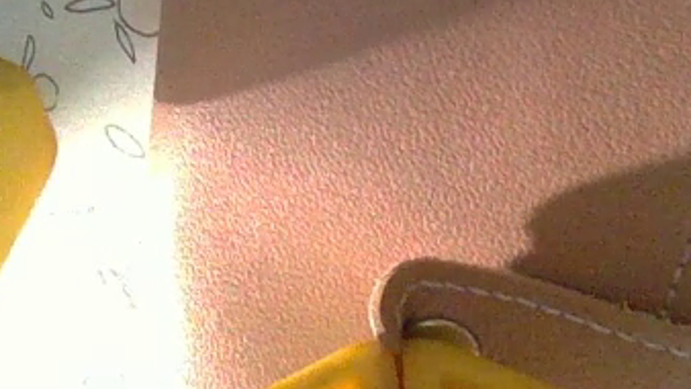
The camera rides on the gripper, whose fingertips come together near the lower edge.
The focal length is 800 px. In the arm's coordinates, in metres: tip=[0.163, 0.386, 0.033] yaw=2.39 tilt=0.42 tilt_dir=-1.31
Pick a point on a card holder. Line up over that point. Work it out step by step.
Card holder: pixel (469, 103)
Spot straight below the gripper: (456, 299)
Gap right in the image ≈ 0.007 m
Gap up in the image ≈ 0.034 m
Image right, in the arm's axes = (cos(yaw), sin(yaw)) = (cos(2.39), sin(2.39)) = (-0.731, 0.683)
Image up, in the arm's axes = (-sin(yaw), cos(yaw)) = (-0.683, -0.731)
Move = gap right × image right + gap up × image up = 0.007 × (-0.731, 0.683) + 0.034 × (-0.683, -0.731) = (-0.028, -0.020) m
New position = tip + move = (0.163, 0.386) + (-0.028, -0.020) = (0.135, 0.366) m
Length of the move = √((-0.028)² + (-0.020)²) = 0.034 m
Lined up to begin with (within 0.02 m)? 0.034 ≥ 0.02, so no
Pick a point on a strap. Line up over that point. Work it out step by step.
Strap: pixel (591, 328)
Spot straight below the gripper: (456, 299)
Gap right in the image ≈ 0.022 m
Gap up in the image ≈ 0.011 m (measured in the arm's xy plane; from this camera angle, the point appears below the landing spot)
Image right, in the arm's axes = (cos(yaw), sin(yaw)) = (cos(2.39), sin(2.39)) = (-0.731, 0.683)
Image up, in the arm's axes = (-sin(yaw), cos(yaw)) = (-0.683, -0.731)
Move = gap right × image right + gap up × image up = 0.022 × (-0.731, 0.683) + 0.011 × (-0.683, -0.731) = (-0.024, 0.007) m
New position = tip + move = (0.163, 0.386) + (-0.024, 0.007) = (0.139, 0.393) m
Length of the move = √((-0.024)² + 0.007²) = 0.025 m
Lined up to begin with (within 0.02 m)? 0.025 ≥ 0.02, so no
